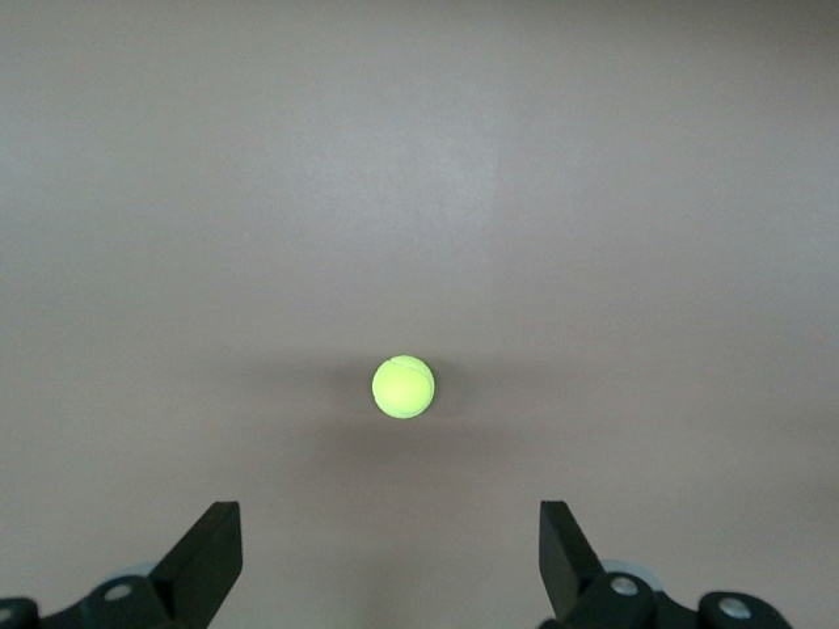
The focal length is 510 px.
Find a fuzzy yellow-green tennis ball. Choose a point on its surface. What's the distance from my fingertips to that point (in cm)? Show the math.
Where the fingertips would meet: pixel (391, 512), depth ≈ 16.4 cm
Fuzzy yellow-green tennis ball: pixel (403, 380), depth ≈ 49.4 cm
Forward = object depth - fingertip depth = 49.4 - 16.4 = 33.0 cm
Right of the fingertips ≈ -1.0 cm
Down from the fingertips ≈ -0.4 cm
Straight-line distance = √(forward² + right² + down²) = √(33.0² + (-1.0)² + (-0.4)²) = 33.0 cm
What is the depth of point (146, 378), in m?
0.564
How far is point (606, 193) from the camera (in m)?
0.538
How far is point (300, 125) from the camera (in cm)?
52.4
